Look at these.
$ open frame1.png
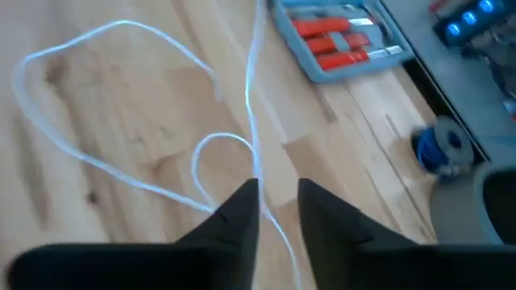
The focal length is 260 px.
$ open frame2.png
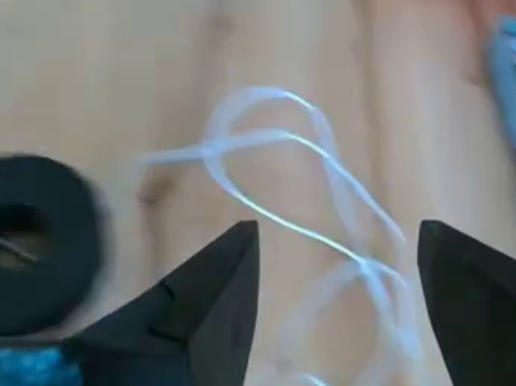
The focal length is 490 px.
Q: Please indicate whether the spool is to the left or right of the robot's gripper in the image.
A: left
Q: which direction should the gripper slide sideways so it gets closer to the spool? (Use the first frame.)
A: right
